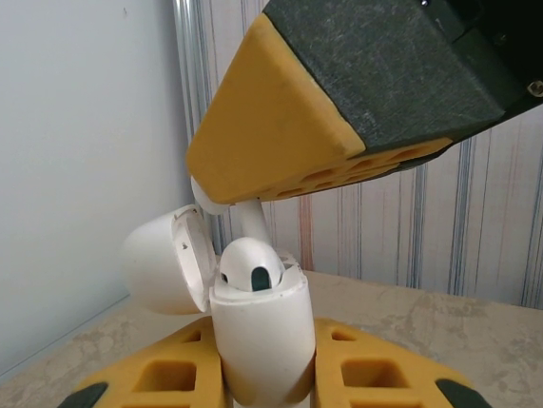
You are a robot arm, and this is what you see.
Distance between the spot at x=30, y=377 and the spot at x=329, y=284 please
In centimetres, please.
Around 48.5 cm.

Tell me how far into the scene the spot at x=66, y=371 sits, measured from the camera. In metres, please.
It's about 0.502 m away.

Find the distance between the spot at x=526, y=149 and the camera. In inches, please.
It's about 23.3 in away.

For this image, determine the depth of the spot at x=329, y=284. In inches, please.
Depth: 27.2 in.

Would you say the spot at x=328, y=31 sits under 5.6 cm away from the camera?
No

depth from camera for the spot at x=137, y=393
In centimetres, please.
The spot at x=137, y=393 sits about 5.9 cm away.

